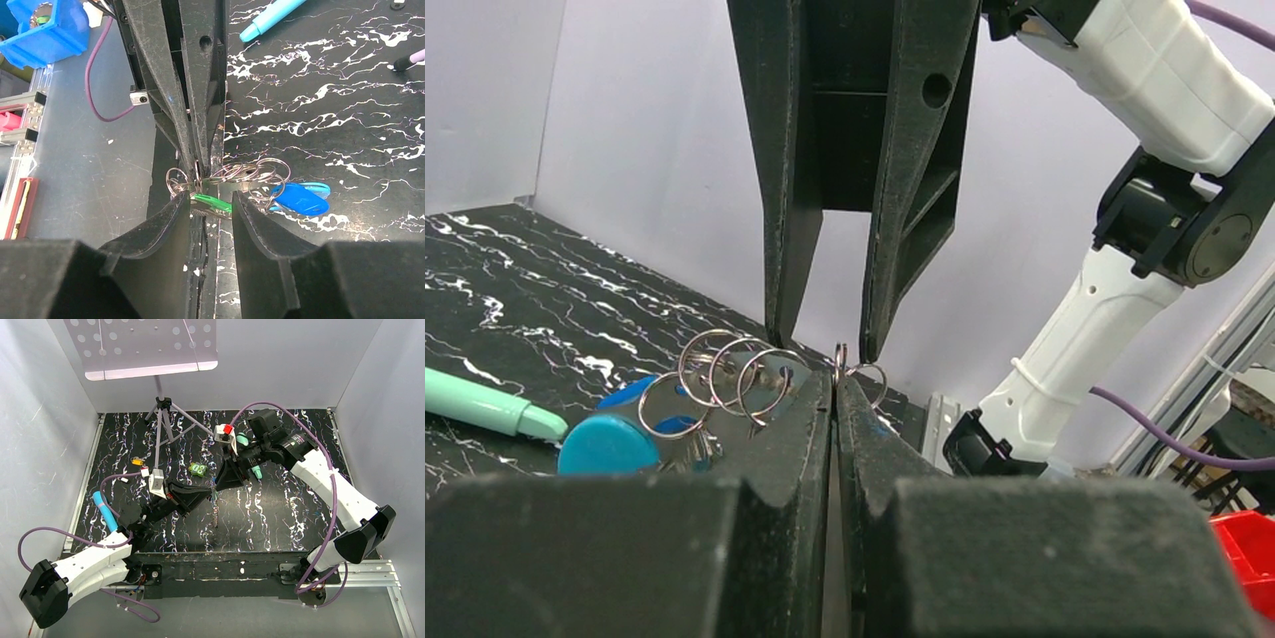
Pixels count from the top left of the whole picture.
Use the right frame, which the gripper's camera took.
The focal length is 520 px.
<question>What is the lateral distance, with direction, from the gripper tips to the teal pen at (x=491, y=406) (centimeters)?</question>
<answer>left by 29.0 cm</answer>
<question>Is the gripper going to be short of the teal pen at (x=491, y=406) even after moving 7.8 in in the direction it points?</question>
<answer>nope</answer>
